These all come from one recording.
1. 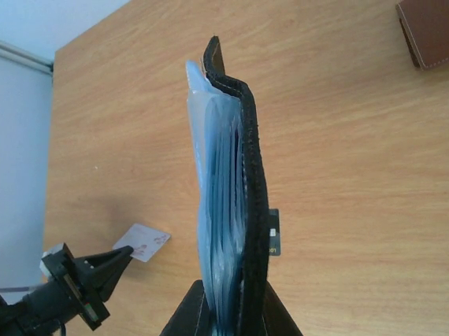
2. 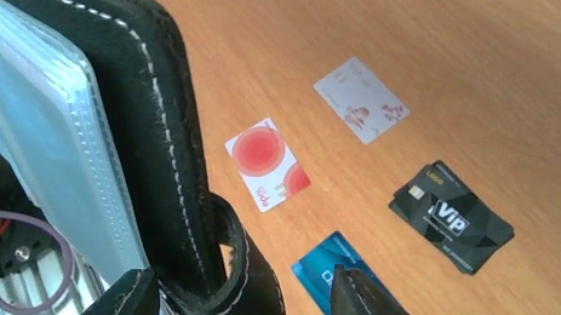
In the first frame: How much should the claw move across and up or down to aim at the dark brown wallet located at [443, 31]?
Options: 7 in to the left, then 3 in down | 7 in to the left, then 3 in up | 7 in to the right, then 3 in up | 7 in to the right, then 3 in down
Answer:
7 in to the right, then 3 in up
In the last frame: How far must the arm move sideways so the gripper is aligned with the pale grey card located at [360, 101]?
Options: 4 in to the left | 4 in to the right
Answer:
4 in to the right
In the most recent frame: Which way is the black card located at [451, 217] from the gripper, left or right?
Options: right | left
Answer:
right
